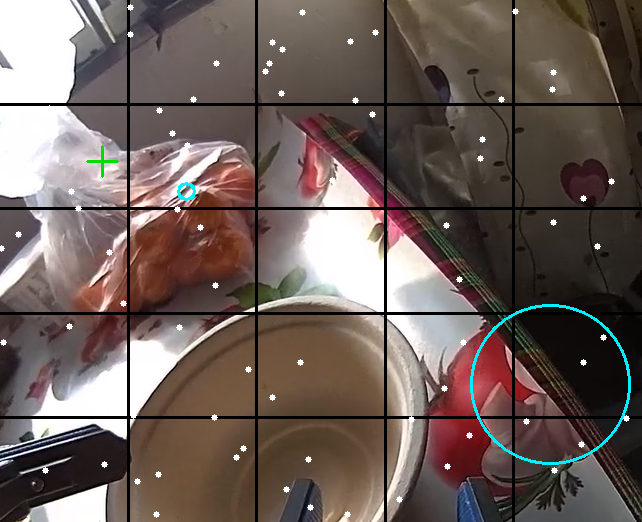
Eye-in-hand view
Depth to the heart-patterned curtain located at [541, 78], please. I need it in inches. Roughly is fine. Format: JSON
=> {"value_in": 13}
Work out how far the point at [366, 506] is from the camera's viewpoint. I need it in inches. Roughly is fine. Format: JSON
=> {"value_in": 6}
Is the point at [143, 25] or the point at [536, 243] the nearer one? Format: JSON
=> {"value": "point at [536, 243]"}
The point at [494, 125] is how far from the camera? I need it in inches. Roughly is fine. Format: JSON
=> {"value_in": 15}
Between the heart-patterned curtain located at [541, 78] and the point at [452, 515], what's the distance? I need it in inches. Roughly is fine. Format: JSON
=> {"value_in": 13}
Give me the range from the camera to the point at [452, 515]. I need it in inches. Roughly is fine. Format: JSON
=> {"value_in": 6}
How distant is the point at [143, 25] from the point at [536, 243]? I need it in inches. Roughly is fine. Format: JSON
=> {"value_in": 22}
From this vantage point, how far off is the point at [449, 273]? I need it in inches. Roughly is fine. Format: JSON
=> {"value_in": 8}
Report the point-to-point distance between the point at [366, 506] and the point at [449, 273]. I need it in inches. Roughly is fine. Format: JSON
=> {"value_in": 4}
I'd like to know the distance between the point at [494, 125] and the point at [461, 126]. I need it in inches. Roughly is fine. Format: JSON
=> {"value_in": 1}
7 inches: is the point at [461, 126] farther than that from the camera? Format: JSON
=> {"value": true}
